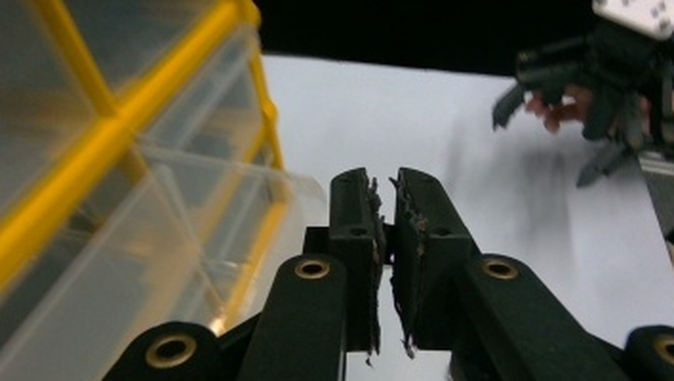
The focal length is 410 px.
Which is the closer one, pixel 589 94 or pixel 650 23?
pixel 650 23

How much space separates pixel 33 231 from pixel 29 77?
55mm

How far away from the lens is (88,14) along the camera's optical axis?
6.54 inches

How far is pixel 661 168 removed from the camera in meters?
1.240

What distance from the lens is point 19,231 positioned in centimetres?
14.4

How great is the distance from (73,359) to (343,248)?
0.161m

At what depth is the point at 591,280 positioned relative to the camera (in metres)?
0.354

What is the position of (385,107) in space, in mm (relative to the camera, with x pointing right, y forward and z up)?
(63, 530, 107)

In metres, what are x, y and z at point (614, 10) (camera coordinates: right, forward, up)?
(0.202, 0.295, 0.131)

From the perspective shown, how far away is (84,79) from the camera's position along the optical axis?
16.6 centimetres

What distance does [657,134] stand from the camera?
0.972 feet

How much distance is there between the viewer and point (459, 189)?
16.98 inches

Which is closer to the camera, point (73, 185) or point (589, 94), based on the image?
point (73, 185)

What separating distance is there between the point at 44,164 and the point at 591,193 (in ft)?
1.499

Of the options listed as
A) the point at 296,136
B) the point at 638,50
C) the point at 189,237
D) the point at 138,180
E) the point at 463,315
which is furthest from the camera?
the point at 296,136

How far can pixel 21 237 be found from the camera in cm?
14.4

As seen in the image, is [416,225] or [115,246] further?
[115,246]

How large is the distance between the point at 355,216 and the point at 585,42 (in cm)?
35.5

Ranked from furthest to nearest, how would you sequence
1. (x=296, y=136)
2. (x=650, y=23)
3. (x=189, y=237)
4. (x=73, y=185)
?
(x=296, y=136)
(x=650, y=23)
(x=189, y=237)
(x=73, y=185)

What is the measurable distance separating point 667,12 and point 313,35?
526 mm

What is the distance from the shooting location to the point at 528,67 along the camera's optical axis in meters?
0.356

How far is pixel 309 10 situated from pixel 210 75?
1.661 feet

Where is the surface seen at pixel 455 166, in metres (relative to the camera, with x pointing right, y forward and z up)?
(0.132, 0.455, 0.026)
